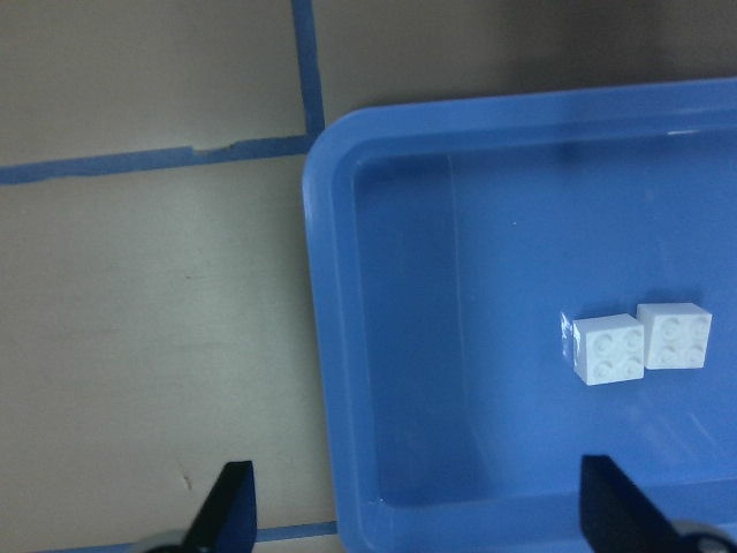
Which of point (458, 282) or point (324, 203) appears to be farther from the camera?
point (458, 282)

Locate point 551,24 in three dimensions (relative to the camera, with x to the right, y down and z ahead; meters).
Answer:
(0.089, -0.126, 0.264)

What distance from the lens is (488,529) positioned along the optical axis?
323mm

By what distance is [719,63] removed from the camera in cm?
27.2

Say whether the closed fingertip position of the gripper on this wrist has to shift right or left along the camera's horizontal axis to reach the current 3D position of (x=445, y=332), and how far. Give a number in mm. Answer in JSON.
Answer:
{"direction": "right", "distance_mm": 30}

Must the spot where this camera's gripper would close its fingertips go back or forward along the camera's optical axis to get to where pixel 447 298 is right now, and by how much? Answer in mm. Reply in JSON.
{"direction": "forward", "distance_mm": 139}

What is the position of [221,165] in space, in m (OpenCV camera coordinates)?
(-0.078, -0.059, 0.277)

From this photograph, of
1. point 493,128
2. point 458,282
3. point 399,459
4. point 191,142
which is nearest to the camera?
point 493,128

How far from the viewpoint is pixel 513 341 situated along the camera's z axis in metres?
0.308

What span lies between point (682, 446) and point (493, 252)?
17.7 centimetres

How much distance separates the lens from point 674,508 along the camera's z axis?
326mm

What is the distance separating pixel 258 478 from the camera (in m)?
0.329

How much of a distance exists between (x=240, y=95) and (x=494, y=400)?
0.221 m

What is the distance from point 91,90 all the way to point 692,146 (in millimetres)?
310

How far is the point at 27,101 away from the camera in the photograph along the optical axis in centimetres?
26.6

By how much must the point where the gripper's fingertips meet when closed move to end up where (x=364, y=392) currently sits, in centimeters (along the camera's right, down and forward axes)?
(-1.7, 0.8, 14.8)

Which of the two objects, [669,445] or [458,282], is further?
[669,445]

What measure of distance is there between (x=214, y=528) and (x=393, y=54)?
0.229m

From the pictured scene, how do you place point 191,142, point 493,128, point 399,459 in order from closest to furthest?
point 493,128, point 191,142, point 399,459

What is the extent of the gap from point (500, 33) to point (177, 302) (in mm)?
220

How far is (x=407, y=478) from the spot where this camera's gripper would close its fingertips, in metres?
0.182

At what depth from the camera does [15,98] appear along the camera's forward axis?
10.43 inches

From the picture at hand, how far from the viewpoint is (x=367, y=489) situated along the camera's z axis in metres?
0.318

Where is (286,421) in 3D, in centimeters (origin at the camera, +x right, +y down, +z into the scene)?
(-5.1, 8.5, 31.9)

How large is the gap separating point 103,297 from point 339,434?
0.492ft

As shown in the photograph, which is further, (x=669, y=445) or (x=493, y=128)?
(x=669, y=445)

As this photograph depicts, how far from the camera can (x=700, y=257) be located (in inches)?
11.72
